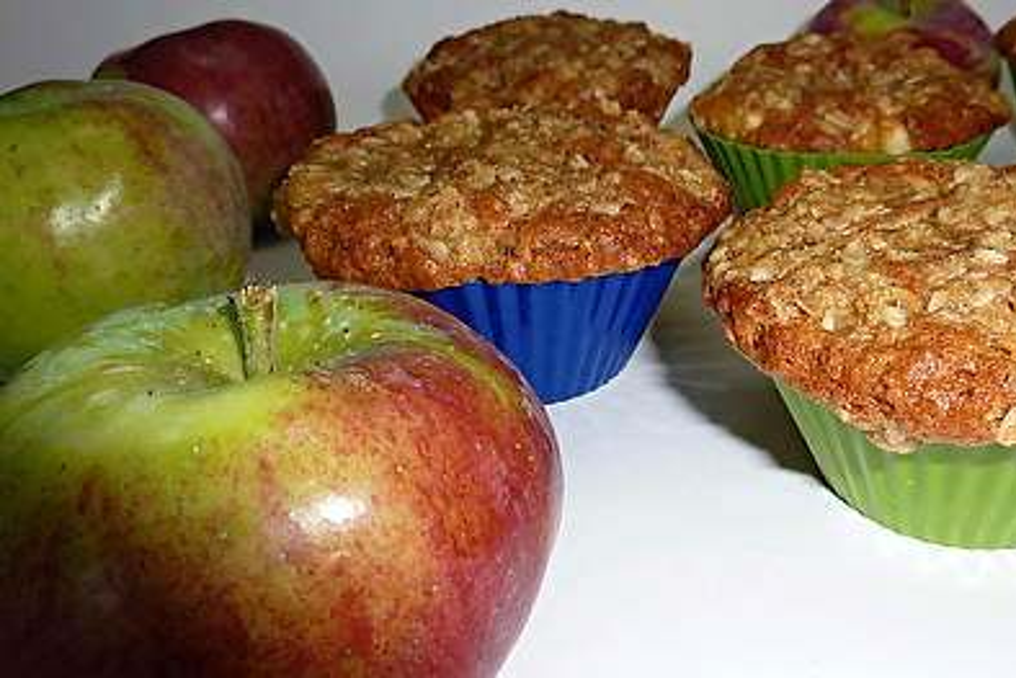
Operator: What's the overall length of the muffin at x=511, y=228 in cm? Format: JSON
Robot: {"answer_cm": 8.1}
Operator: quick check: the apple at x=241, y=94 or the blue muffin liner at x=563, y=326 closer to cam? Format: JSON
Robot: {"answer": "blue muffin liner"}
